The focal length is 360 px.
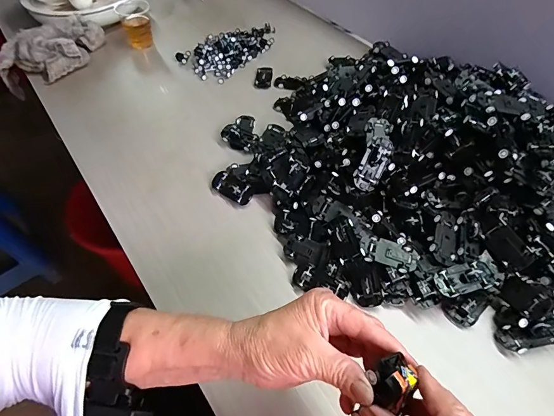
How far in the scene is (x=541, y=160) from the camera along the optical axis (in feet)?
1.262

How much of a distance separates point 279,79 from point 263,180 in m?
0.258

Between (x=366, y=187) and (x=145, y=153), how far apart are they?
1.149 ft

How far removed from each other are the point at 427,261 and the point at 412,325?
7.2cm

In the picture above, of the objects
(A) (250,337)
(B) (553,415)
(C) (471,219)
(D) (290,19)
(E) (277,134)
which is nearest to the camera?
(A) (250,337)

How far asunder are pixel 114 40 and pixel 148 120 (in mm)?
262

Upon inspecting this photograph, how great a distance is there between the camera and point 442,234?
0.404 metres

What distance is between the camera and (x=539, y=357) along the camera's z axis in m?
0.362

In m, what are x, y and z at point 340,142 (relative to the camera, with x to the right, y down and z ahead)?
(0.079, -0.082, 0.444)

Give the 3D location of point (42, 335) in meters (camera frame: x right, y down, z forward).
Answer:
(-0.184, 0.100, 0.279)

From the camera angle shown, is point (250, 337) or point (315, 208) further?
point (315, 208)

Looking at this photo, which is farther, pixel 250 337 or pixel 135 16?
pixel 135 16

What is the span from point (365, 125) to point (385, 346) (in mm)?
265

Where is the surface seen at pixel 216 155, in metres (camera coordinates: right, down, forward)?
(-0.092, -0.079, 0.540)

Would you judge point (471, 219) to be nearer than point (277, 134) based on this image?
Yes

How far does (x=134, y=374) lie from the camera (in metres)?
0.279

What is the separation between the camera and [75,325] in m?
0.288

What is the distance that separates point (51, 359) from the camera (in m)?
0.275

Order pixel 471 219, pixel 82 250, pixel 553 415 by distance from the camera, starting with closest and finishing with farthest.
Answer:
pixel 553 415 → pixel 471 219 → pixel 82 250

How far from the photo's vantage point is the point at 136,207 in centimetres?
50.9

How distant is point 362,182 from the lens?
417 millimetres

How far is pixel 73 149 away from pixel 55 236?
0.790 meters

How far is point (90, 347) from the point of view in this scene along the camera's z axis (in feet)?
0.916
